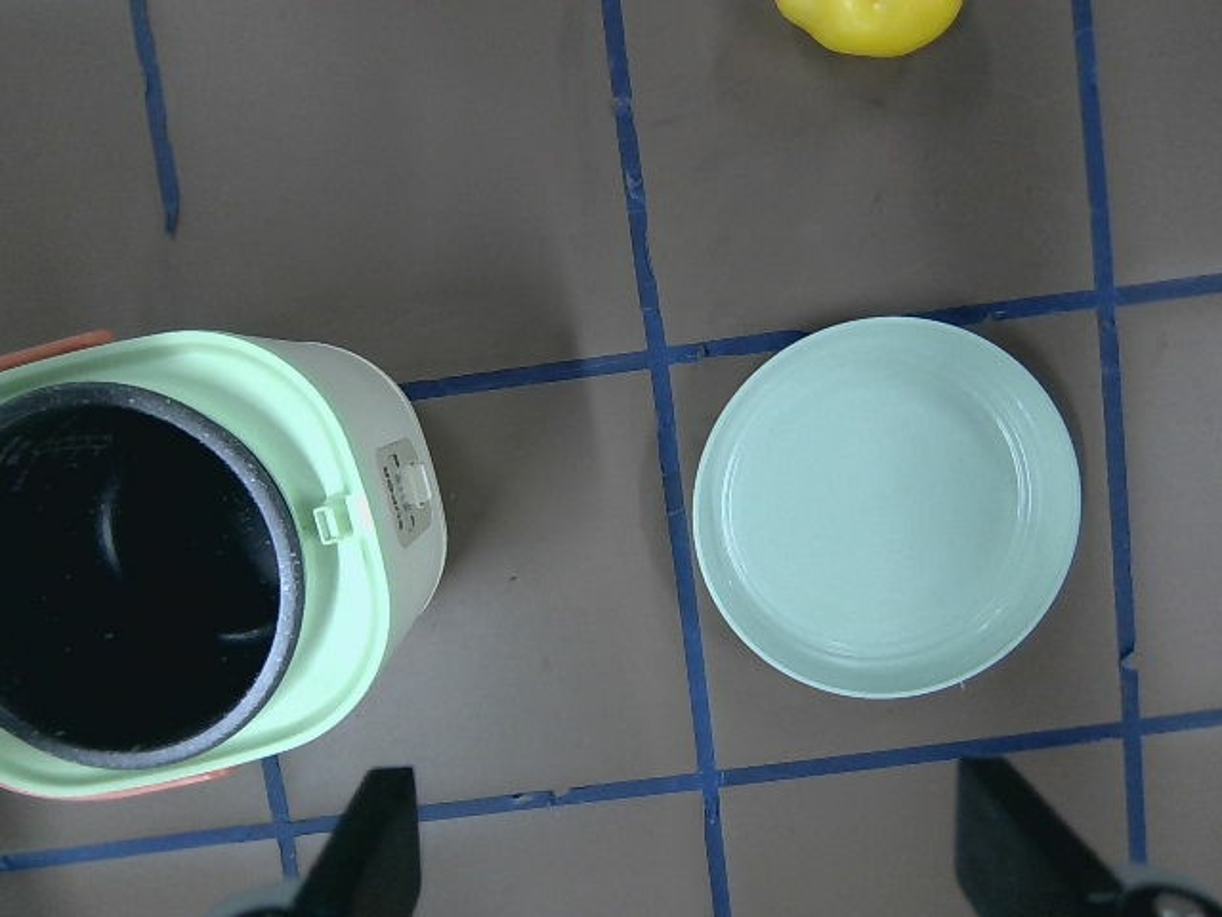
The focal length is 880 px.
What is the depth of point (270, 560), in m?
0.439
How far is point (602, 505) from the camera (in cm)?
48.3
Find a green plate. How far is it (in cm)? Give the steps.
Location: (888, 491)
Opposite edges: (695, 507), (1079, 507)
Span in the image = 1079 - 695 = 384 px
True span ≈ 20.2 cm
Depth = focal length × true span / span in the image = 880 × 20.2 / 384 = 46.3 cm
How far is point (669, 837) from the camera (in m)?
0.506
